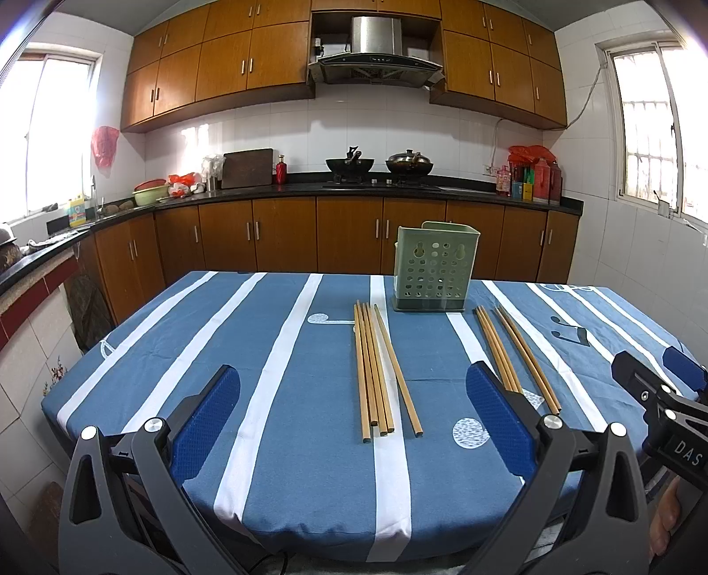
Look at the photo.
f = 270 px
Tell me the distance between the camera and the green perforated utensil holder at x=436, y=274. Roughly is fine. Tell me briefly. Around 0.4 m.
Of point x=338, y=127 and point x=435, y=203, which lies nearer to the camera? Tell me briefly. The nearer one is point x=435, y=203.
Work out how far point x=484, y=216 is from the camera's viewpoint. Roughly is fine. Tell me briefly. Its depth is about 1.5 m.
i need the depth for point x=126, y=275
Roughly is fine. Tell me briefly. I'd estimate 1.2 m.
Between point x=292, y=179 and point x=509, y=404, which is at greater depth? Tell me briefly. Point x=292, y=179 sits farther back.
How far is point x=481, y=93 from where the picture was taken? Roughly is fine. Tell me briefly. I'd say 1.4 m.
